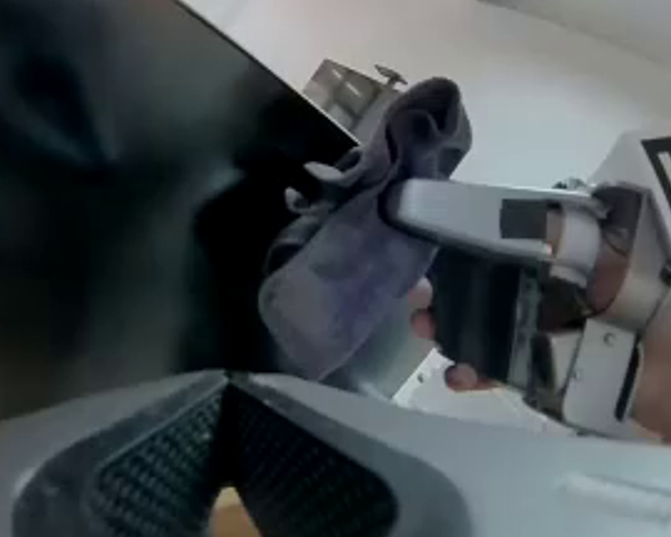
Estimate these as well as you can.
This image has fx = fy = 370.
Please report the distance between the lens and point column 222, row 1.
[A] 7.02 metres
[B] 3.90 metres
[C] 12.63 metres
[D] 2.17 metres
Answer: B
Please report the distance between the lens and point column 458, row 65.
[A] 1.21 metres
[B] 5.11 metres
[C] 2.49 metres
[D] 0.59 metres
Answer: C
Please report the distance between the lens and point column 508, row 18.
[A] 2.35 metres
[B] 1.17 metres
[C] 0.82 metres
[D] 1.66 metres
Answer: A
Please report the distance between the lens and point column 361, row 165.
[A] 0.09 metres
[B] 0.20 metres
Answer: B
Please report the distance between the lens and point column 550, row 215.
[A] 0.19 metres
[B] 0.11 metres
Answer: A
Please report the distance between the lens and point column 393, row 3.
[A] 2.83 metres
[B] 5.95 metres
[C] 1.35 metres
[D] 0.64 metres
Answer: A
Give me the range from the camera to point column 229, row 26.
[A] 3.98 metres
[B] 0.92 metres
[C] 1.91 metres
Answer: A
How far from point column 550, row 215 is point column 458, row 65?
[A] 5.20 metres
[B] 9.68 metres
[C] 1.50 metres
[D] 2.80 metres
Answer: D
